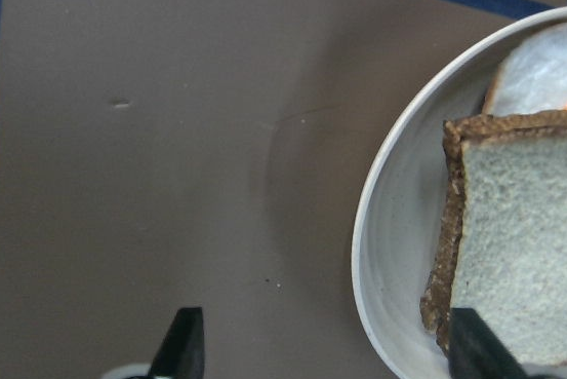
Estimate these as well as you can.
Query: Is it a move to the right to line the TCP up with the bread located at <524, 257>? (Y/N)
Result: Y
